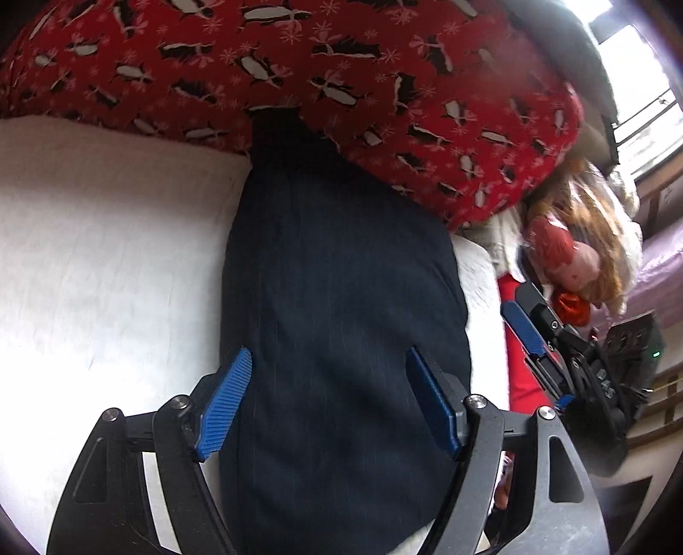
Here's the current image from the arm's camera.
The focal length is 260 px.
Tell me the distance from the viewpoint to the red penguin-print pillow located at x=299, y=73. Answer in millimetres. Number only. 186
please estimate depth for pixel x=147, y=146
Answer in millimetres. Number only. 182
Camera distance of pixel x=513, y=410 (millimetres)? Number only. 379
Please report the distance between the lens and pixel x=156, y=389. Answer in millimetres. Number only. 123
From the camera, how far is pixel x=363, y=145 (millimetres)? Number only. 270
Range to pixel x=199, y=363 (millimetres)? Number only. 144
